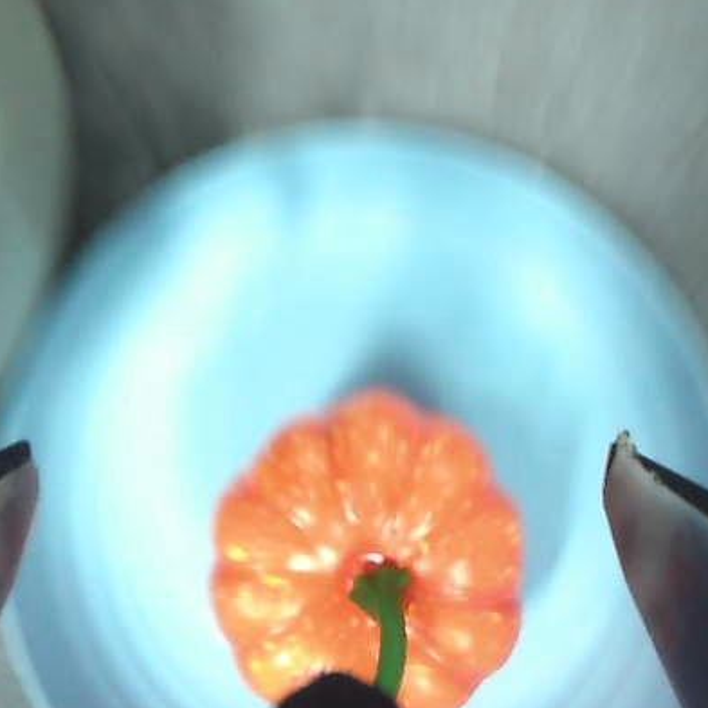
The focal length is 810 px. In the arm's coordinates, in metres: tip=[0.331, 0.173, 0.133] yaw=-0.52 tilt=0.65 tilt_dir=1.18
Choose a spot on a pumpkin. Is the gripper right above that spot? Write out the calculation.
Pumpkin: at (368, 553)
Where the gripper would land: (346, 487)
Error right in the image ≈ 0.005 m
Error up in the image ≈ -0.015 m
Image right, in the arm's axes = (cos(yaw), sin(yaw)) = (cos(-0.52), sin(-0.52)) = (0.868, -0.497)
Image up, in the arm's axes = (-sin(yaw), cos(yaw)) = (0.497, 0.868)
Move = error right * image right + error up * image up = 0.005 * (0.868, -0.497) + (-0.015) * (0.497, 0.868) = (-0.003, -0.016) m
Target = tip + move = (0.331, 0.173) + (-0.003, -0.016) = (0.328, 0.157) m
Length of the move = sqrt((-0.003)^2 + (-0.016)^2) = 0.016 m
Lined up (within 0.02 m)? 0.016 < 0.02, so yes
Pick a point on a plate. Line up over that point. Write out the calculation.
Plate: at (328, 292)
Where the gripper would land: (346, 487)
Error right in the image ≈ -0.009 m
Error up in the image ≈ 0.064 m
Image right, in the arm's axes = (cos(yaw), sin(yaw)) = (cos(-0.52), sin(-0.52)) = (0.868, -0.497)
Image up, in the arm's axes = (-sin(yaw), cos(yaw)) = (0.497, 0.868)
Move = error right * image right + error up * image up = -0.009 * (0.868, -0.497) + 0.064 * (0.497, 0.868) = (0.024, 0.060) m
Target = tip + move = (0.331, 0.173) + (0.024, 0.060) = (0.355, 0.233) m
Length of the move = sqrt(0.024^2 + 0.060^2) = 0.065 m
Already lined up (within 0.02 m)? 0.065 >= 0.02, so no
